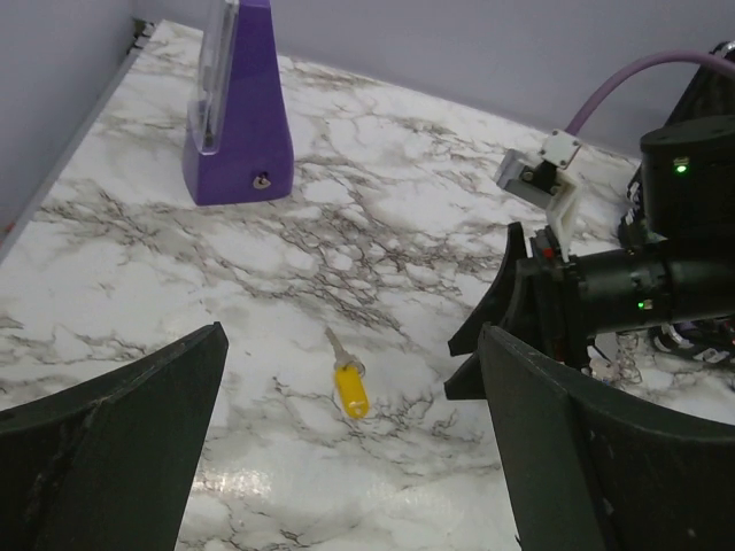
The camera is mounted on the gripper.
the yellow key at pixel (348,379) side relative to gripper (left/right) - Left.
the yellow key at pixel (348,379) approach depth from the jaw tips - 110 mm.
